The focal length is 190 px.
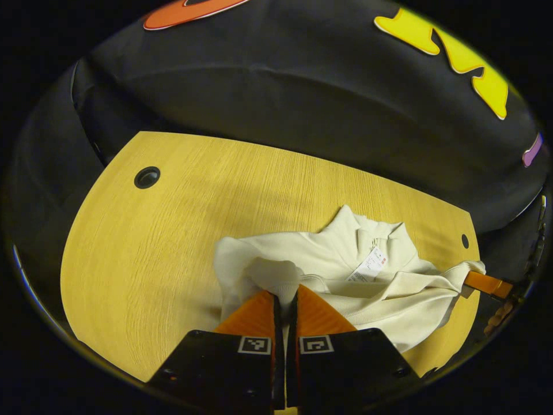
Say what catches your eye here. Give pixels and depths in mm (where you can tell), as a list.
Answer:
- wooden table (162, 241): 226 mm
- cream garment (381, 287)
- ribbed sleeve cuff (271, 274)

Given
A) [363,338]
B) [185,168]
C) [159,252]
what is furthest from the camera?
[185,168]

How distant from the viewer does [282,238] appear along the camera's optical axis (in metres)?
0.248

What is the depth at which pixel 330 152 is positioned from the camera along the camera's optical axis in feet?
1.149

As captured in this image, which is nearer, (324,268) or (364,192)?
(324,268)

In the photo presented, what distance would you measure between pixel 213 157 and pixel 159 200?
0.135m

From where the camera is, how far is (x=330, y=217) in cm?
29.0

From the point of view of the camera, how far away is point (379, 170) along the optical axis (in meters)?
0.362

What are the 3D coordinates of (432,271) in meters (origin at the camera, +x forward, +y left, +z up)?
(0.246, -0.306, -0.142)

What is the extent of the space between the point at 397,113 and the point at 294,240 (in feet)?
1.005

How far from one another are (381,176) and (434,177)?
5.93 inches

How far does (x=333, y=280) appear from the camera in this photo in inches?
9.03

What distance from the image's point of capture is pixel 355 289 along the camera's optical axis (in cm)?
22.2

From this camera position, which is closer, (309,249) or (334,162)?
(309,249)

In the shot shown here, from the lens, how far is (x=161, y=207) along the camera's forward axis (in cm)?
25.5

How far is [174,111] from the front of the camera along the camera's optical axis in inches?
11.68

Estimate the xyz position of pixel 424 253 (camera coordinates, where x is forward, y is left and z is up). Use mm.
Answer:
(275, -299, -106)

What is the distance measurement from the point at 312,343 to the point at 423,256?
35.4 cm
